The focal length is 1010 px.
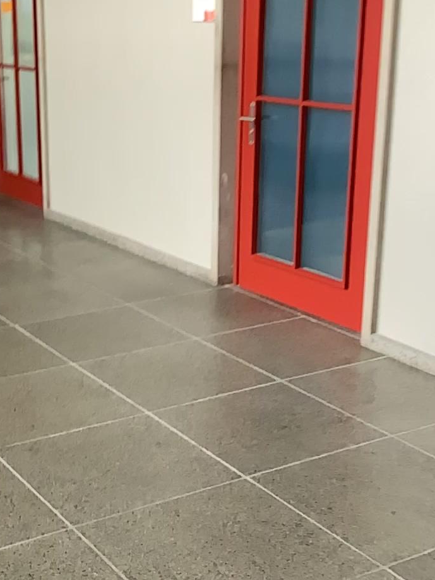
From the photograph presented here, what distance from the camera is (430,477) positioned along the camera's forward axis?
3.60m

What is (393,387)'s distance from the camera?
4.42 metres

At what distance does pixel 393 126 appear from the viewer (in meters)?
4.63

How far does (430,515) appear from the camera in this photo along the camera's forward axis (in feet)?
11.0

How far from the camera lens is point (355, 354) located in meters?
4.79

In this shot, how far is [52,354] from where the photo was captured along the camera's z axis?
4681mm

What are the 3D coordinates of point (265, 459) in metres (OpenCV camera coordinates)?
(0.17, 0.62, 3.72)

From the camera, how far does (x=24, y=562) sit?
2.98m

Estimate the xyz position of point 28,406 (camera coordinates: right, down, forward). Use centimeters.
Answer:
(-78, 48, 410)

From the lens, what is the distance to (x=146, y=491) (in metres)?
3.44

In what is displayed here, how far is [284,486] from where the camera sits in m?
3.51
